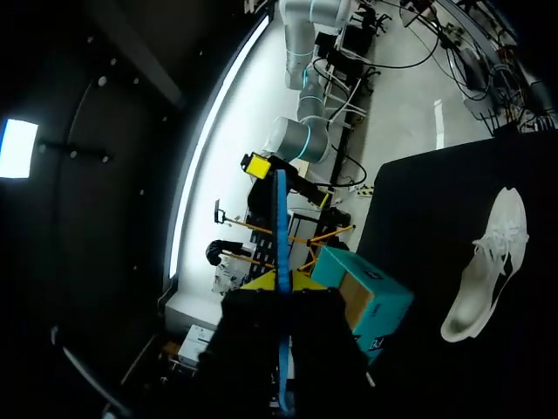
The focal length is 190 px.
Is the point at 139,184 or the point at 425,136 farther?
the point at 139,184

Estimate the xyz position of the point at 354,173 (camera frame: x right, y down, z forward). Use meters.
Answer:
(1.101, -0.491, 2.676)

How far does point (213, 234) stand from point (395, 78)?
12.796ft

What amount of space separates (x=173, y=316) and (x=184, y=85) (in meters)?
4.486

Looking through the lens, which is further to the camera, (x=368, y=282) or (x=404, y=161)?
(x=404, y=161)

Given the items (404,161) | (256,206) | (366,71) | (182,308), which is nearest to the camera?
(256,206)

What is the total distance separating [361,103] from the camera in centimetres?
288.3

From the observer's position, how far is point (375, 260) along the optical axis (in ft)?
1.896

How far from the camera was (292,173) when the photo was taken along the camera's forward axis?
31.8 cm

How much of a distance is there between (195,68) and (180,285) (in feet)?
14.800

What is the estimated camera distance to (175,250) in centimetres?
286.2

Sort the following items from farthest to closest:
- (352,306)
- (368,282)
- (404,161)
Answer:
(352,306) > (404,161) > (368,282)

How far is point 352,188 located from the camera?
2.601m

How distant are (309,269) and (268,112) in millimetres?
2766

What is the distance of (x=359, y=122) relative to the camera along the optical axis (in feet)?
9.286

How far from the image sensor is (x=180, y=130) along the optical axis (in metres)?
2.741

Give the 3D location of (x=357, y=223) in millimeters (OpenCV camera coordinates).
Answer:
(946, 230, 2196)

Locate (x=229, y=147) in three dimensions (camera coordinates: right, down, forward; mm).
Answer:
(-940, -998, 3022)

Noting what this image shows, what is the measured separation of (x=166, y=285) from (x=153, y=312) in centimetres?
74.2

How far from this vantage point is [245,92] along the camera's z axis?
9.721 ft

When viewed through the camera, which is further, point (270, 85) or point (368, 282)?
point (270, 85)

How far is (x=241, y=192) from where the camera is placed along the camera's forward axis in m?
3.066

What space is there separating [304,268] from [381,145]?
6.787 ft
